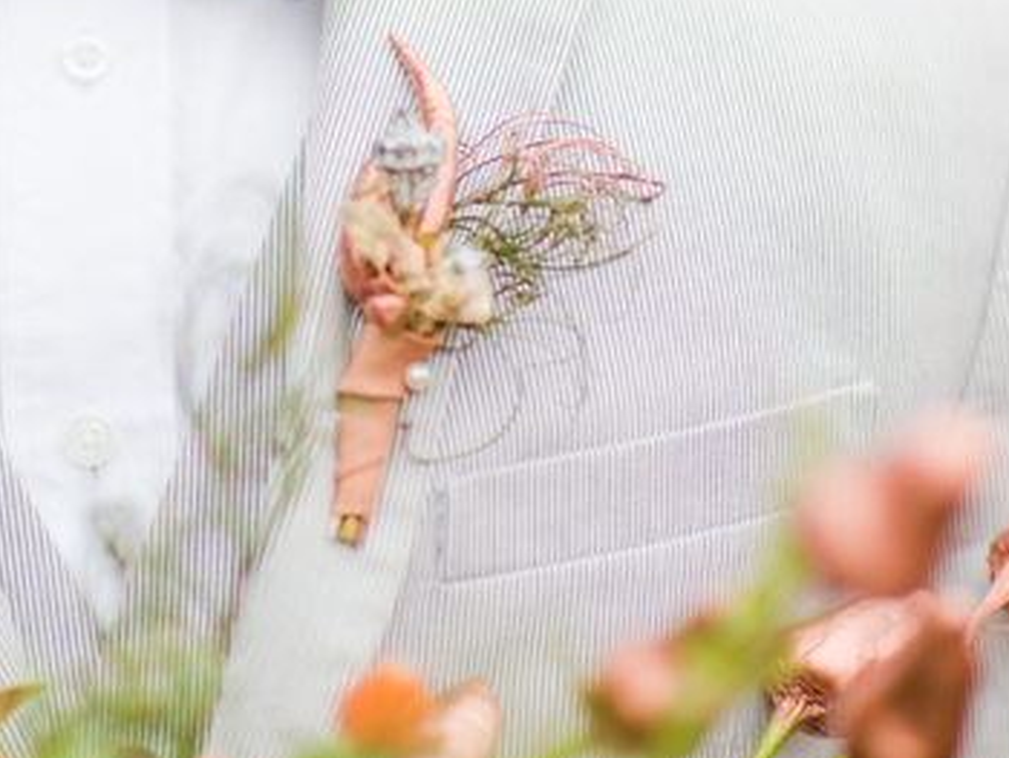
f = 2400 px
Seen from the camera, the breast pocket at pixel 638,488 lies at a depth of 0.463 m.
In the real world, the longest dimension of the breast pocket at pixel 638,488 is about 0.086 m.
